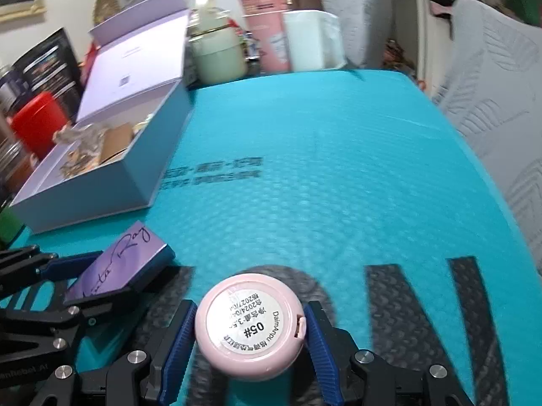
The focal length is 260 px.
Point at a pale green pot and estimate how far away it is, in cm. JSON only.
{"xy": [215, 55], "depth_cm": 37.9}
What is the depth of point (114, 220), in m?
0.239
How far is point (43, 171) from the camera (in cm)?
29.7
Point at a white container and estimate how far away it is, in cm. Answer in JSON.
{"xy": [313, 38], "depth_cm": 32.8}
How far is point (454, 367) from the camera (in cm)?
9.7
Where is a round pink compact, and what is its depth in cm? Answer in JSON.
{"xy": [250, 329], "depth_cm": 10.2}
